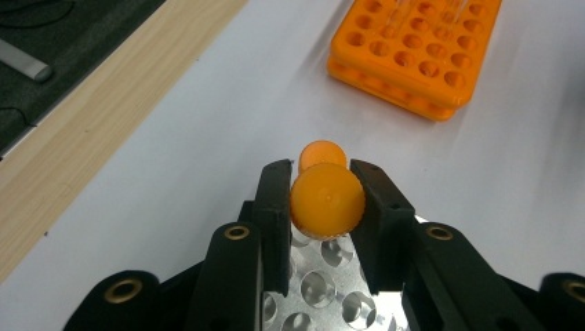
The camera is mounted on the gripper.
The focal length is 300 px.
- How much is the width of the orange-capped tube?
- 0.8 in.
